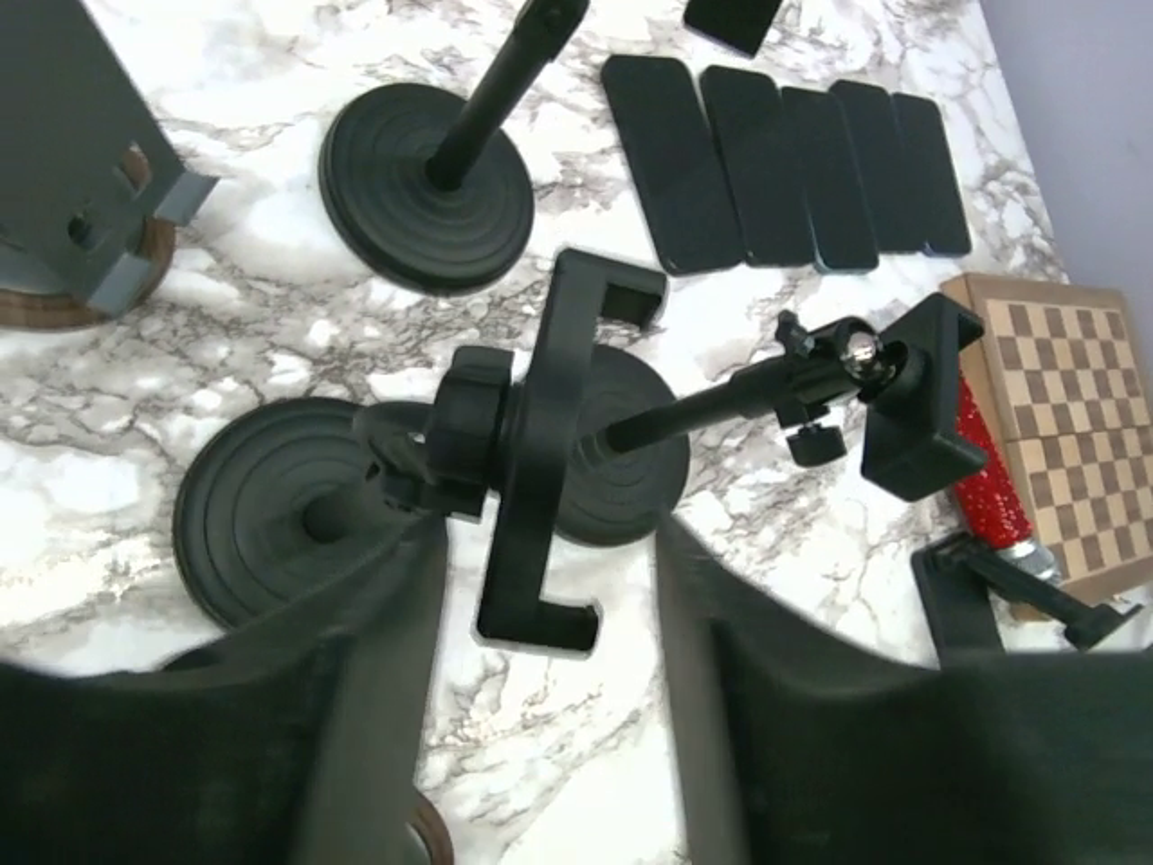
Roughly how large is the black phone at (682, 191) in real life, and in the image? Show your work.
True size ~ 14.8 cm
Opposite edges: (639, 57), (708, 271)
Apparent size = sqrt((708 - 639)**2 + (271 - 57)**2) = 225 px
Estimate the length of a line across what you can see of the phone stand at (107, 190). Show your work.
True size ~ 8.8 cm
Opposite edges: (107, 45), (107, 316)
Apparent size = 316 - 45 = 271 px
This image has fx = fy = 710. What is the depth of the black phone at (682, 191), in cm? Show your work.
Distance from the camera = focal length * true size / apparent size = 710 * 14.8 / 225 = 46.7 cm
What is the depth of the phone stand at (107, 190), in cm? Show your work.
Distance from the camera = focal length * true size / apparent size = 710 * 8.8 / 271 = 23.1 cm
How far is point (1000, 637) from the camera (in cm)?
54.4
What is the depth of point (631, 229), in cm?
43.7
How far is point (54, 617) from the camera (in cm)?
26.0
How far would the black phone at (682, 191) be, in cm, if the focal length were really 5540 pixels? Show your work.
Distance from the camera = focal length * true size / apparent size = 5540 * 14.8 / 225 = 364.4 cm
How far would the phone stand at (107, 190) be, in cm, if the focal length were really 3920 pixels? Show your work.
Distance from the camera = focal length * true size / apparent size = 3920 * 8.8 / 271 = 127.3 cm
